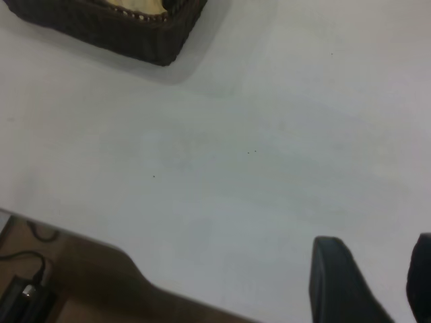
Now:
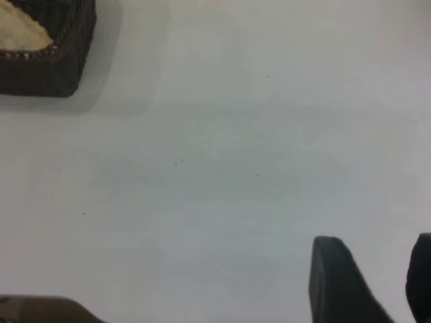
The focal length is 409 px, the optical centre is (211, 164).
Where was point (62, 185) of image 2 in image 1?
[141, 146]
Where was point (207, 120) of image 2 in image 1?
[290, 118]
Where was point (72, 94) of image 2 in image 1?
[168, 65]
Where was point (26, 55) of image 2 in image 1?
[141, 17]
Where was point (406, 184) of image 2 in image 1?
out of view
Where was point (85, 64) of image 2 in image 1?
[186, 40]
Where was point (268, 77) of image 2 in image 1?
[363, 90]
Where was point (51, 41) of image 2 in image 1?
[164, 10]
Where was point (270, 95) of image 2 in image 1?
[360, 109]
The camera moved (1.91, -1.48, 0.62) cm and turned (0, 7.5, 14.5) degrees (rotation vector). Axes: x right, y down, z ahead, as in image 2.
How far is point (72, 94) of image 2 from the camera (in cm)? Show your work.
Same point in image 1: (168, 65)
Lens distortion: small
Corrected for the turn = (168, 65) rotated by (0, -7.5, -14.5) degrees = (89, 84)
Parallax in x = 89 − 72 = 17 px
Pixels from centre = 89 − 211 = -122 px
Depth = (focal length × move right − pixels from centre × move ahead) ÷ parallax = (409 × 1.91 − (-122) × 0.62) ÷ 17 = (781.19 − (-75.64)) ÷ 17 = 856.83 ÷ 17 = 50.4 cm
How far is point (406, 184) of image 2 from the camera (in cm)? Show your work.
Same point in image 1: out of view, so can't triangulate
Depth by eye ≈ 46.0 cm
